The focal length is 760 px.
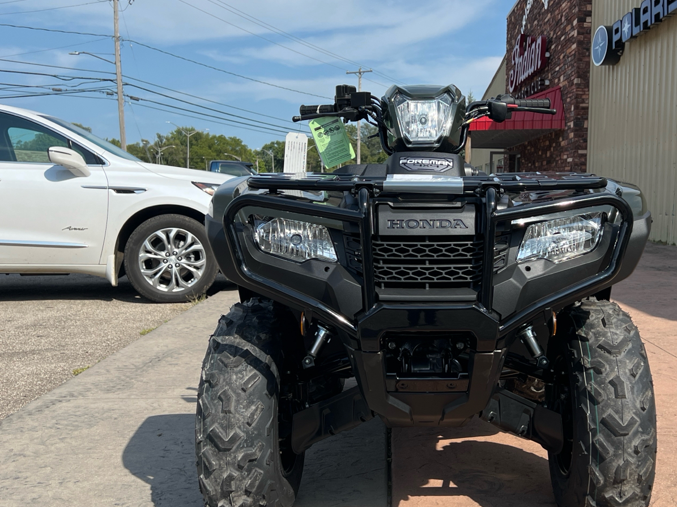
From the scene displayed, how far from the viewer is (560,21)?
18.6 meters

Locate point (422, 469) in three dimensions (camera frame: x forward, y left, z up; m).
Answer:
(2.88, -0.32, -0.83)

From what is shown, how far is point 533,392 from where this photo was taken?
9.19 feet

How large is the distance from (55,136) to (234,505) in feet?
17.7

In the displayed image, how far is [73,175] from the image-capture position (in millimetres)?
6726

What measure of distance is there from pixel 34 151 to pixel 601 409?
5926 mm

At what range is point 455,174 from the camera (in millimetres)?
2541

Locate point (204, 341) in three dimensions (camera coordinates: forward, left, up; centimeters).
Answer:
(522, 90, -59)

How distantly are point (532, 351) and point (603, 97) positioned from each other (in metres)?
15.2

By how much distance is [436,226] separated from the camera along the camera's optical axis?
2007 mm

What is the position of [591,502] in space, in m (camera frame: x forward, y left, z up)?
(2.16, -0.74, -0.73)

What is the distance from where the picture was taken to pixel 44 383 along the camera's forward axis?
4.32 m

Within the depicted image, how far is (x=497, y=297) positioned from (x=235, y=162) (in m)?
19.5

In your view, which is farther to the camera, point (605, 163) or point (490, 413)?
point (605, 163)

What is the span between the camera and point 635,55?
14.2m

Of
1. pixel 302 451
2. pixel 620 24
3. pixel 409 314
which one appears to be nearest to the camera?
pixel 409 314

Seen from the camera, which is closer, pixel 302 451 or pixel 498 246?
pixel 498 246

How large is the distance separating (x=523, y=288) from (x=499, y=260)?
0.33ft

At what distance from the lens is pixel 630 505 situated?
2.15 m

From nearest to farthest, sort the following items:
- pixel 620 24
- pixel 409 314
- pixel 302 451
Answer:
1. pixel 409 314
2. pixel 302 451
3. pixel 620 24

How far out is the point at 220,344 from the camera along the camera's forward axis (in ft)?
7.64

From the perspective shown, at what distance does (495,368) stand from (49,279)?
25.6 feet

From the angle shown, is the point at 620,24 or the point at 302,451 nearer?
the point at 302,451
